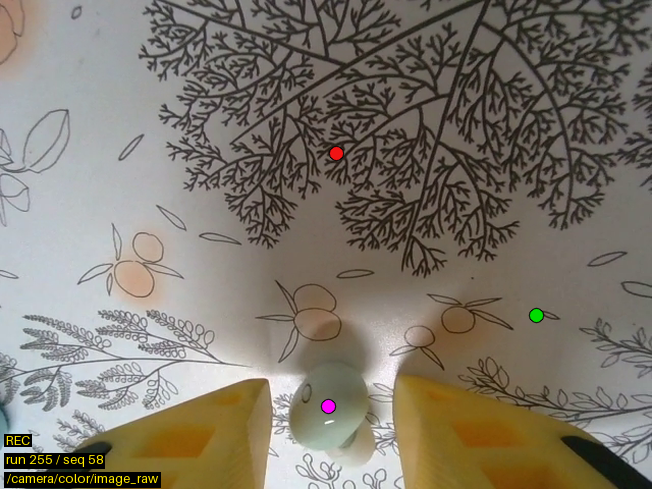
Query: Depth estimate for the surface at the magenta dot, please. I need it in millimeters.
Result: The depth is 83 mm.
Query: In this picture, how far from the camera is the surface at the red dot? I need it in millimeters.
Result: About 74 mm.
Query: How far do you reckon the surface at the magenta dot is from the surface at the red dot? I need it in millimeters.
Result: They're about 52 mm apart.
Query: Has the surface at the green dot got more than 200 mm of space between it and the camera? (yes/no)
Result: No.
